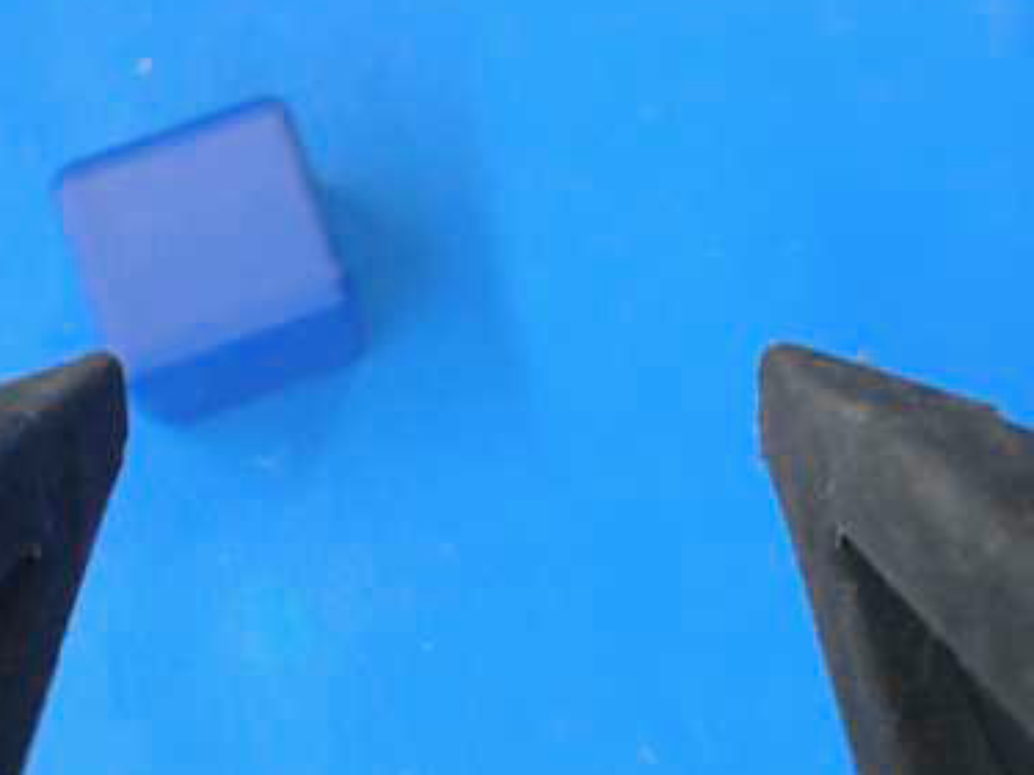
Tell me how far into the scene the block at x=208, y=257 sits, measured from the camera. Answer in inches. 10.9 inches
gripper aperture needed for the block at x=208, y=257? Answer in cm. 3.9 centimeters
